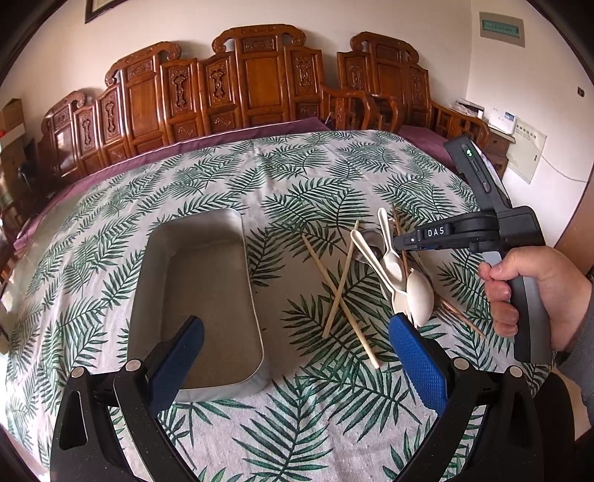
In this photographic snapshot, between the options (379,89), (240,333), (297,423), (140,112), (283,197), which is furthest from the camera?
(379,89)

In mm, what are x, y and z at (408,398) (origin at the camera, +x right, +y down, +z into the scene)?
(104, 136, 163)

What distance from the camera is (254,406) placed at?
0.546 ft

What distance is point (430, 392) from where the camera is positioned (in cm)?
6.4

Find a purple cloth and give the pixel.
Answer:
[208, 143]

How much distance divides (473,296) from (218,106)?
4.404 ft

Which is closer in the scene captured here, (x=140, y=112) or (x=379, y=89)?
(x=140, y=112)

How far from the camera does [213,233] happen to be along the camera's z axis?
29.1 cm

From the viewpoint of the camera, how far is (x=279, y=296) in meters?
0.249

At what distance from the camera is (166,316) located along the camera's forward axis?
225 millimetres

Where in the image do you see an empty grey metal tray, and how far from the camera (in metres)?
(201, 297), 0.246 metres

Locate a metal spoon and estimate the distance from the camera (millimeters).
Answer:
[369, 243], 303 millimeters

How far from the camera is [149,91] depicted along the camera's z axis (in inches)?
33.44

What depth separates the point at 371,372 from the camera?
0.185 meters

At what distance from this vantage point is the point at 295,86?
1.041 meters

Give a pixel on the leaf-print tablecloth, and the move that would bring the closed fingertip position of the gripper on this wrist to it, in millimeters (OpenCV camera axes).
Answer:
(297, 178), offset (2, -180, 301)

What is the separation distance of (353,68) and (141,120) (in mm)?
1295

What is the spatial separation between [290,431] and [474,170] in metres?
0.271

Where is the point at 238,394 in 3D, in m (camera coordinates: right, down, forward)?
(-0.048, 0.118, 0.159)

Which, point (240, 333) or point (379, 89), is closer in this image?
point (240, 333)

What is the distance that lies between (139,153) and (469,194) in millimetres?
1549
